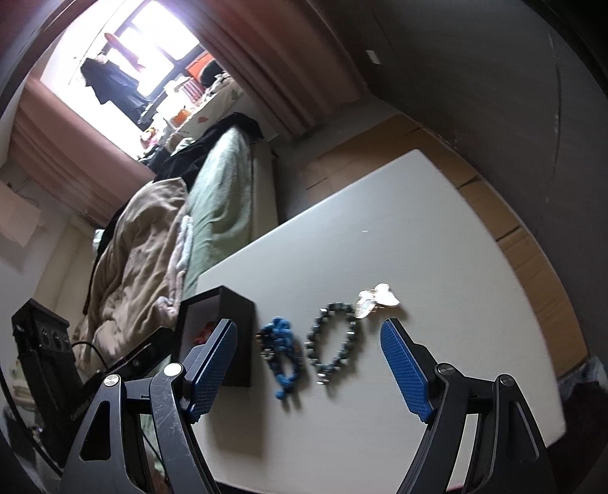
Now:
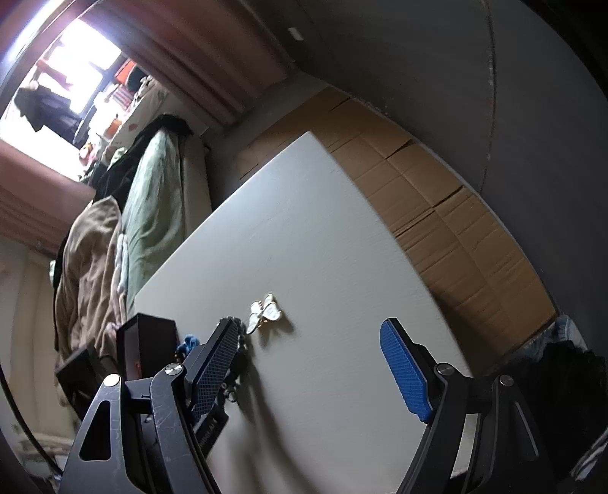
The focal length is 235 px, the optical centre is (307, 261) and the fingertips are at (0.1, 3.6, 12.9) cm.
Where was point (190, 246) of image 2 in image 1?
[284, 233]
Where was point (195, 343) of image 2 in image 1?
[286, 325]
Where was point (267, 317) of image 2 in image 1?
[383, 303]
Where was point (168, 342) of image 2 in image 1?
[245, 322]
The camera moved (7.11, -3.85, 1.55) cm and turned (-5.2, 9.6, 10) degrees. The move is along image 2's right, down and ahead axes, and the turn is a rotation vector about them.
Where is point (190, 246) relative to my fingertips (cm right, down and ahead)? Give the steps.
Same point in image 1: (284, 233)
Lens distortion: too large to triangulate
Depth by eye ~ 30.9 cm
Right of the camera ~ -16.8 cm
Down from the camera ~ -2.1 cm
Offset = (right, down, depth) - fingertips = (-16.8, -2.1, 30.9) - (0.1, 3.6, 12.9) = (-16.9, -5.7, 18.0) cm
Is that point where the fingertips would close? no
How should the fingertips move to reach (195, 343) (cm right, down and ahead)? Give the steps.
Same point in image 1: (286, 325)
Lens distortion: too large to triangulate
Depth by eye ~ 22.9 cm
Right of the camera ~ -12.5 cm
Down from the camera ~ 9.1 cm
Offset = (right, down, depth) - fingertips = (-12.5, 9.1, 22.9) - (0.1, 3.6, 12.9) = (-12.6, 5.5, 10.0) cm
Is that point where the fingertips would close? no
